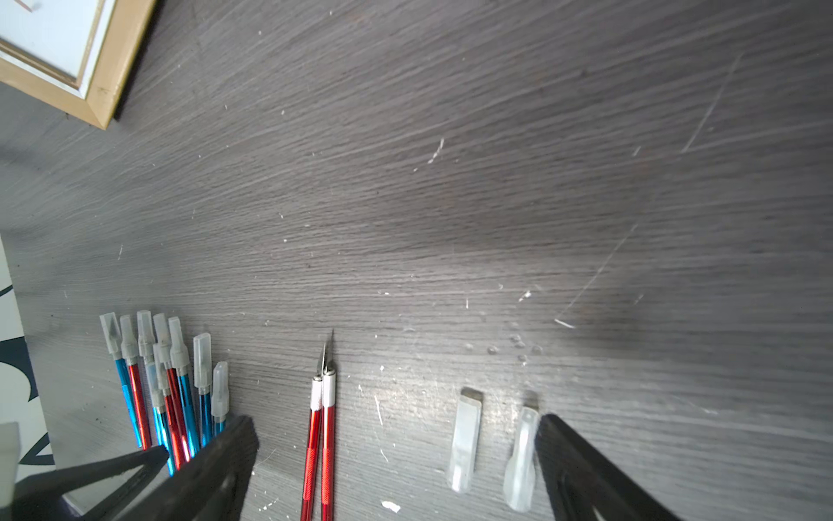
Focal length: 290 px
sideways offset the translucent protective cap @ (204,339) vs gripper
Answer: That's 17.0 cm left.
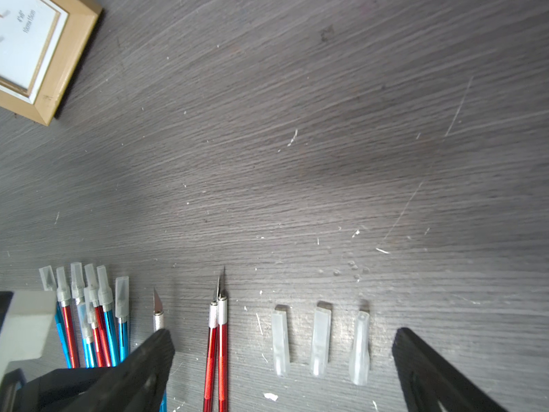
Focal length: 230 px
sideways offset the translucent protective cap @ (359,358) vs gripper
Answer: That's 4.5 cm right.
